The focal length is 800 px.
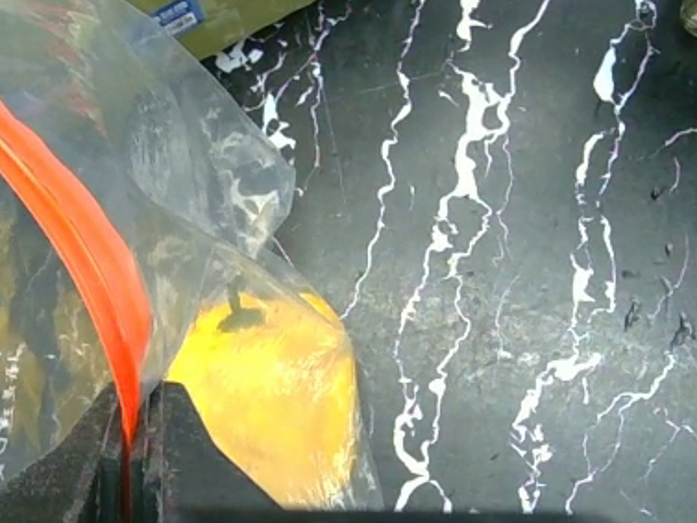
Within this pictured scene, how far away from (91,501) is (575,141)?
1.167 ft

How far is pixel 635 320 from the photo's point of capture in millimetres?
389

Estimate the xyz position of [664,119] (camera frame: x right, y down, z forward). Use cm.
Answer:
(14.1, -6.4, 40.8)

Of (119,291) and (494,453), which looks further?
(494,453)

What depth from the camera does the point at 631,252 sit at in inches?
15.58

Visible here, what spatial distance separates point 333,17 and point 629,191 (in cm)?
16.6

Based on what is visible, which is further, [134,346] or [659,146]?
[659,146]

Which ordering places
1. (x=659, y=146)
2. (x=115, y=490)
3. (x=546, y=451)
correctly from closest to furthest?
(x=115, y=490), (x=546, y=451), (x=659, y=146)

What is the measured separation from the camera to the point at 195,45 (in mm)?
379

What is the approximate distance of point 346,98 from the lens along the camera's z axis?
0.418 metres

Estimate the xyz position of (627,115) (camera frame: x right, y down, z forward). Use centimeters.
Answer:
(12.5, -6.7, 40.9)

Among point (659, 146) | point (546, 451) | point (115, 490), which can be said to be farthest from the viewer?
point (659, 146)

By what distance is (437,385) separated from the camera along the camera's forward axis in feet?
1.269

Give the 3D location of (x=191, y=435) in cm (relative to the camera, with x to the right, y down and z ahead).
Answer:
(-2.2, 2.5, 11.1)

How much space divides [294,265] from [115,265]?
0.915 feet

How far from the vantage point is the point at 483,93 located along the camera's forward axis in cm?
41.5

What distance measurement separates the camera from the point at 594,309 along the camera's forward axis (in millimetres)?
391

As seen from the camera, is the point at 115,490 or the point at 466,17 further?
the point at 466,17

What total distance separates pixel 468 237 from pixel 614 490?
12.9cm

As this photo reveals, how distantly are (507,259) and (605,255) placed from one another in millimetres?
42

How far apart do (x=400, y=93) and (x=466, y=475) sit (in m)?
0.187

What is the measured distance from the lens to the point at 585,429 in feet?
1.247

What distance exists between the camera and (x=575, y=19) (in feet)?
1.379
